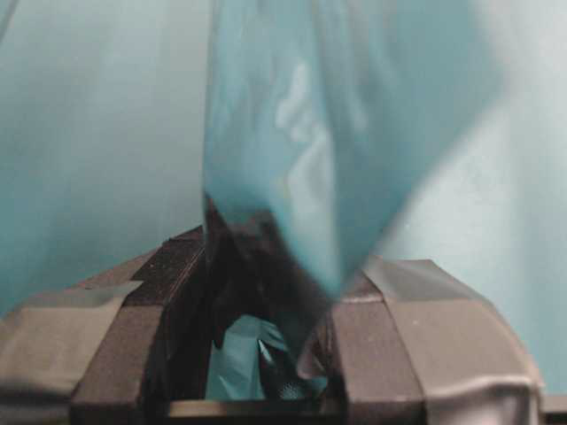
Prompt: What depth would a depth sensor at the camera report for the surface at [98, 329]? Report lengths in metres.
Response: 0.081 metres

Prompt: Length of the straight line joining the surface at [58, 164] and the surface at [97, 186]? Report lengths in metres.
Response: 0.015 metres

Prompt: 0.08 metres: is the surface at [522, 204] farther than that from the camera?
Response: yes

Prompt: please estimate depth for the surface at [58, 164]
Report lengths in metres.
Response: 0.181 metres

